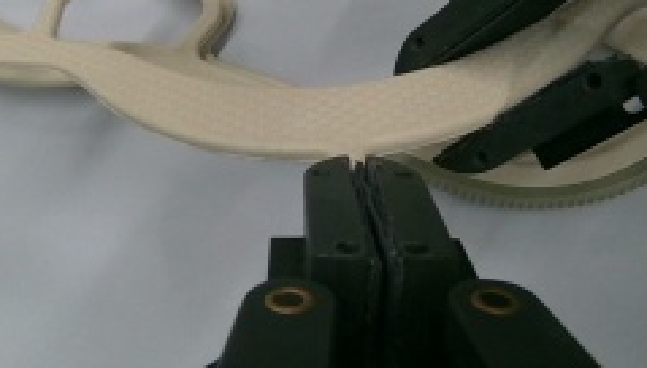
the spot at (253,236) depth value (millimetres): 172
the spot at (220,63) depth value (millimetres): 182
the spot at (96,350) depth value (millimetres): 169
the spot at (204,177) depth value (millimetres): 177
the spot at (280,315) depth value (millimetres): 68
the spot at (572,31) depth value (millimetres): 108
